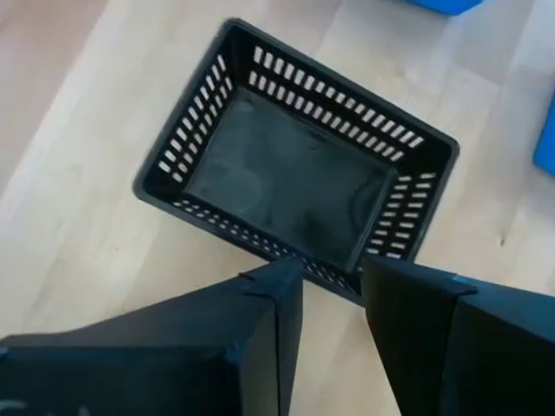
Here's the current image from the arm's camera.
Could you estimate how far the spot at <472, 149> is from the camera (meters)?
0.294m

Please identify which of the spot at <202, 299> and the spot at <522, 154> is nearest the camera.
The spot at <202, 299>

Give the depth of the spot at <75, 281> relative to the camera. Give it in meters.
0.240m

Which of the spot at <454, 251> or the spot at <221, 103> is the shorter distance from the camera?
The spot at <221, 103>

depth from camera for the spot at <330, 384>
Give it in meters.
0.261m

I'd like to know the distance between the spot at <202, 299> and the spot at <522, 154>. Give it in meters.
0.325m

